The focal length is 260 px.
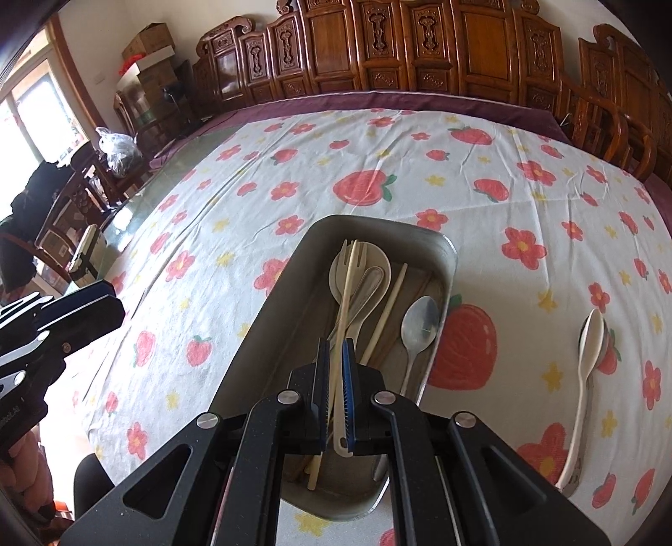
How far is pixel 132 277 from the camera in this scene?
33.8cm

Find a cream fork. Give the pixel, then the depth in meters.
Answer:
(340,256), 0.220 meters

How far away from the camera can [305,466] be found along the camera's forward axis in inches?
6.17

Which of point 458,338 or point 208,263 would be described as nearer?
point 458,338

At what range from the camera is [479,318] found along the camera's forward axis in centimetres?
19.2

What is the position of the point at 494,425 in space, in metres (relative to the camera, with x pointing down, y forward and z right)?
(0.105, 0.143, 0.118)

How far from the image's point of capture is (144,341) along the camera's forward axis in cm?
25.6

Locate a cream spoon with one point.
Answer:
[588, 349]

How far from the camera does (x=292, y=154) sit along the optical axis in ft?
1.364

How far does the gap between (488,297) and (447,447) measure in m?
0.175

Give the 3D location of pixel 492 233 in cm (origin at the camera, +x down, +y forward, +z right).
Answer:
(-5.3, 23.5, 16.7)

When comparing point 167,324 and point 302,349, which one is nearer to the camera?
point 302,349

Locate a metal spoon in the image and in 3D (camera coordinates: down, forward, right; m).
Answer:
(419, 322), at (0.029, 0.185, 0.063)

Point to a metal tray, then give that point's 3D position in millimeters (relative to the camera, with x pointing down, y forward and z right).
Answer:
(273, 320), at (28, 192, -46)

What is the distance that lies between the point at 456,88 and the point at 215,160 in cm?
97.0

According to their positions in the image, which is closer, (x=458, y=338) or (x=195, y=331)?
(x=458, y=338)

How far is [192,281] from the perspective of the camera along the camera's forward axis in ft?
0.957

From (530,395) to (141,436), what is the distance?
0.374m

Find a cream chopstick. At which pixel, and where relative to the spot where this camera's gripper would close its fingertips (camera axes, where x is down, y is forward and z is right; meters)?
(344, 315), offset (-0.012, 0.073, 0.007)

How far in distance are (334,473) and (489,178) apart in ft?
1.224

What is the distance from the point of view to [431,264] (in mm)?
209

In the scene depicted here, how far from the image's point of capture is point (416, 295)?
0.215 meters
